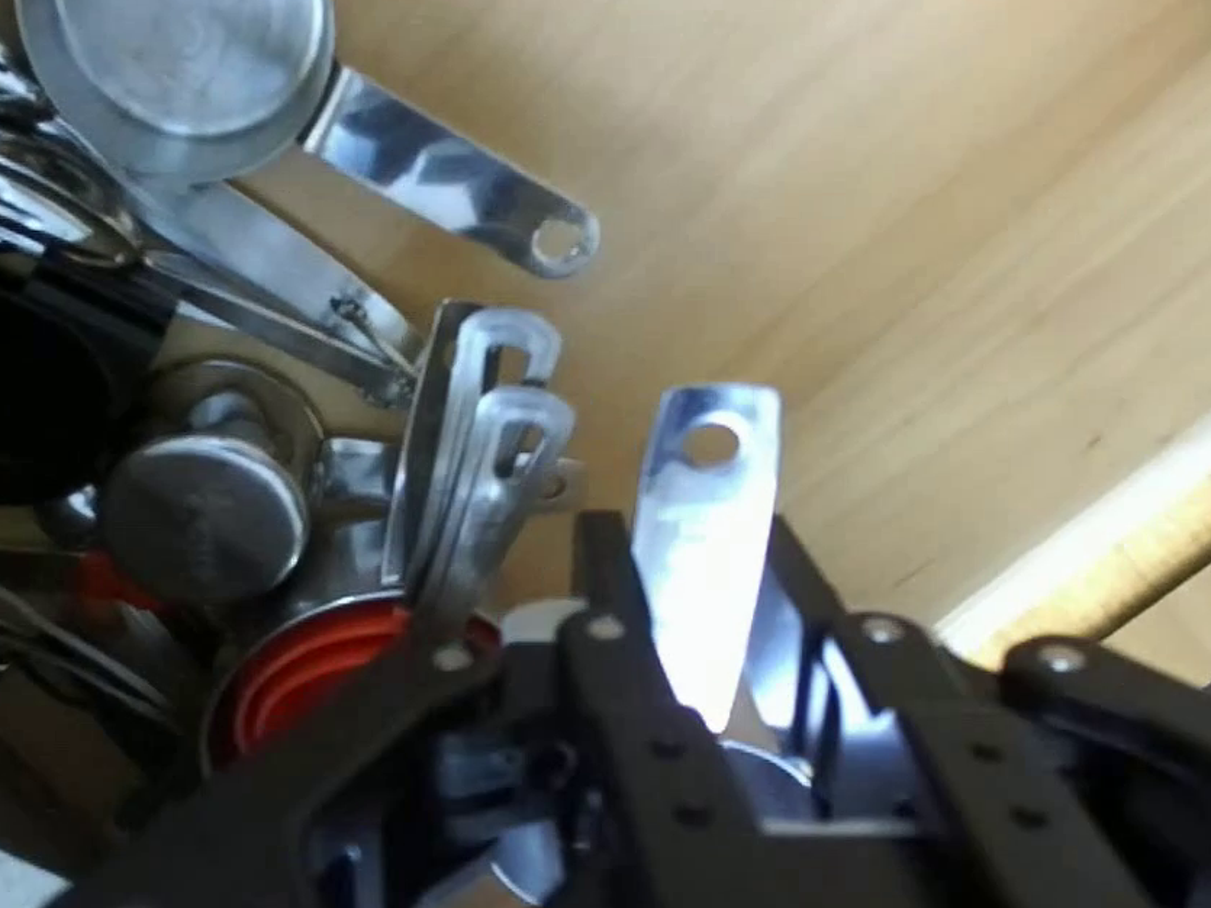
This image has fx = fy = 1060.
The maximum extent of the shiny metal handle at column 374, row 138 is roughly 6.2 cm.
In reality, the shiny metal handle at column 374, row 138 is 1.7 cm wide.
